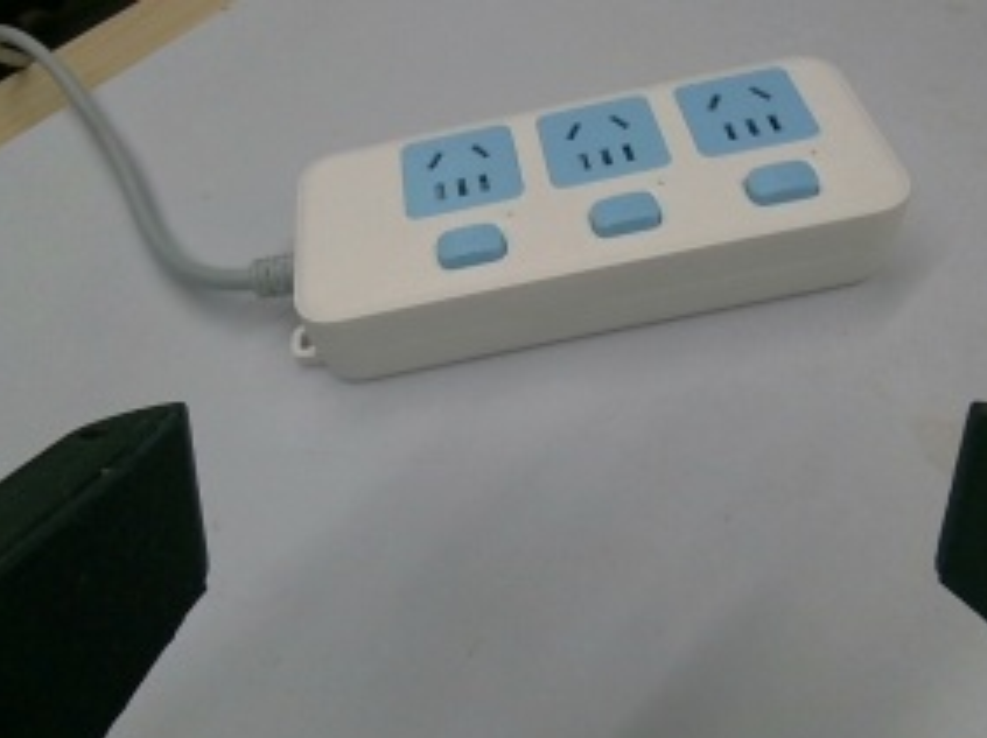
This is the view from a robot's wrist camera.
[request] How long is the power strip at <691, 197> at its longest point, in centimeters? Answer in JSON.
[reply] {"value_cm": 16.5}
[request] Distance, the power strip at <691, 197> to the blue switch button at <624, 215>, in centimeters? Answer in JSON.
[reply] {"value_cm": 2.0}
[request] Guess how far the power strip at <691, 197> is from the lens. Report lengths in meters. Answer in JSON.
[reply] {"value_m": 0.205}
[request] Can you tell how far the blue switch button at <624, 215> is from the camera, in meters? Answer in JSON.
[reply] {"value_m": 0.202}
